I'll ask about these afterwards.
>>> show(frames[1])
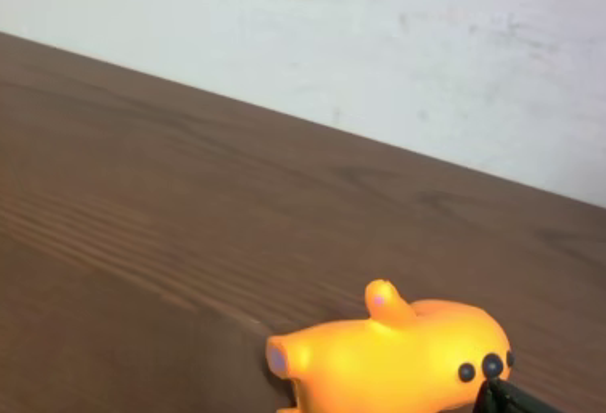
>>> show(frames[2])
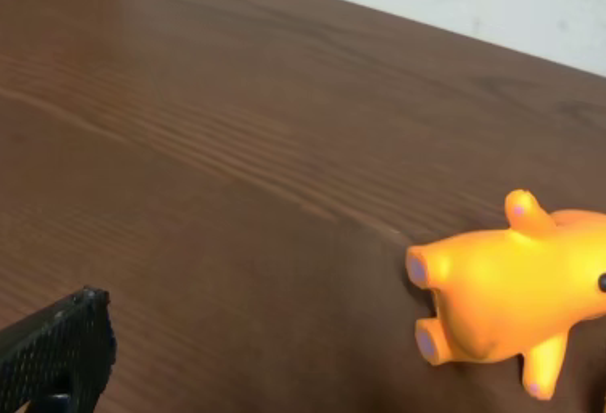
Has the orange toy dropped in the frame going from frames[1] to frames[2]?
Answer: No
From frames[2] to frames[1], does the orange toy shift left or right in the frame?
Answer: Left
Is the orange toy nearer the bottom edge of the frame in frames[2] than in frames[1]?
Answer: No
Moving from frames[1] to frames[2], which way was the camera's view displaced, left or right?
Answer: Left
